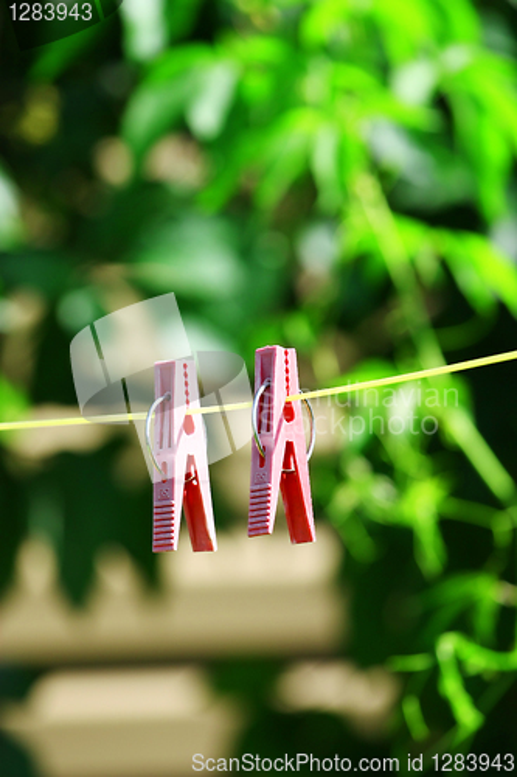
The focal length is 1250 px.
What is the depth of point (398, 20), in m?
0.662
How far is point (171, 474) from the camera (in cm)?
46.0
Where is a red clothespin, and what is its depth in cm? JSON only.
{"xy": [179, 460], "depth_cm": 46.5}
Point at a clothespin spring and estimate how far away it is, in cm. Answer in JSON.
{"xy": [255, 421], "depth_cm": 45.4}
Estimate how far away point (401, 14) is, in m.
0.656
